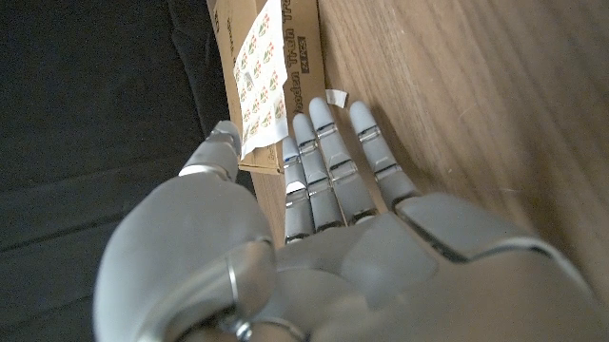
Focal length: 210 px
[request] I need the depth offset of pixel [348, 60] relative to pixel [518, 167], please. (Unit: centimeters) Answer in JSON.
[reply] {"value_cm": 8}
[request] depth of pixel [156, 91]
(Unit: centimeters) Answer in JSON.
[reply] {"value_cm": 46}
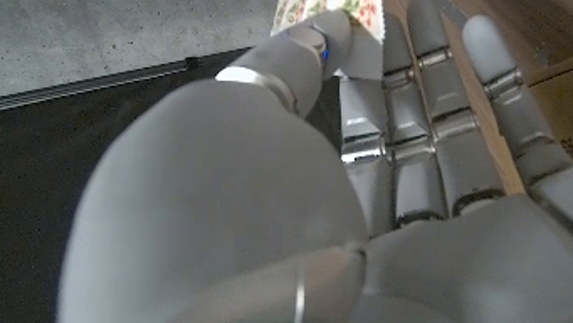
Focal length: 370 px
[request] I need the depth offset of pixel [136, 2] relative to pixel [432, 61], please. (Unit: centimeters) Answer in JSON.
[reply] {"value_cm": 71}
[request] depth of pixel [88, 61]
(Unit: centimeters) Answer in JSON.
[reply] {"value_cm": 91}
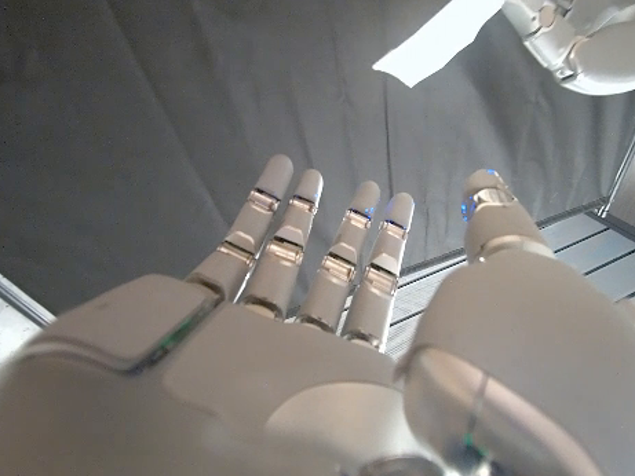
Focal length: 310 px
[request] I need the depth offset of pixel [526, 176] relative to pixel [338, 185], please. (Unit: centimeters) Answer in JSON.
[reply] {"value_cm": 16}
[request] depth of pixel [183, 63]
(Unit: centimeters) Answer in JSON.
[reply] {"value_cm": 46}
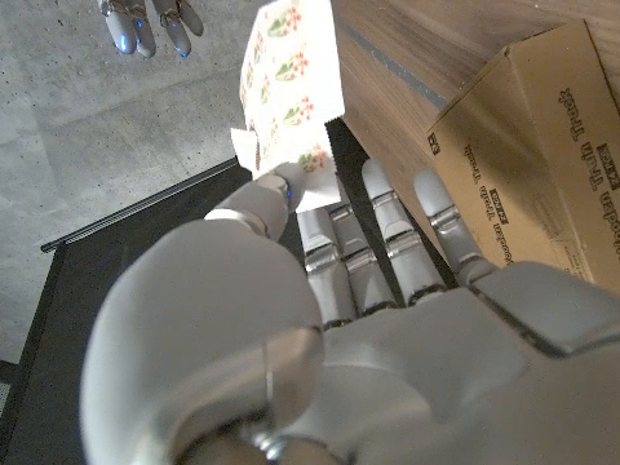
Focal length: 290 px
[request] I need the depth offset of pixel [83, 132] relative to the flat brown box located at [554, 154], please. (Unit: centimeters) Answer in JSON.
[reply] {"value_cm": 67}
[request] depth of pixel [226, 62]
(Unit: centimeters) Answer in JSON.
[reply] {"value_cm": 85}
